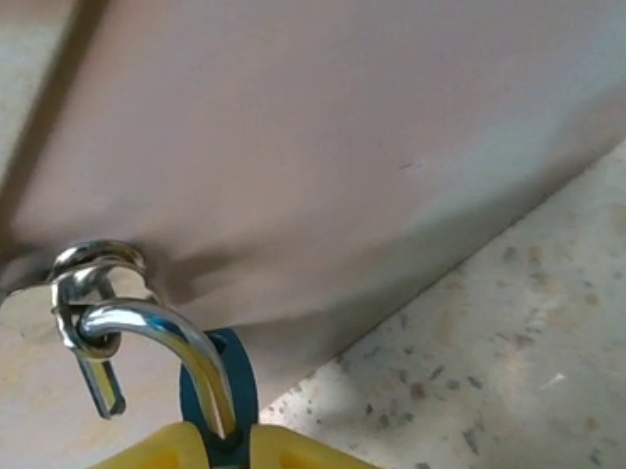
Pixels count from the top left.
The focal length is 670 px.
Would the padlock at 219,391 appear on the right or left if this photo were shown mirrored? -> Right.
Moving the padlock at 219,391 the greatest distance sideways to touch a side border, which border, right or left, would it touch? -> Right.
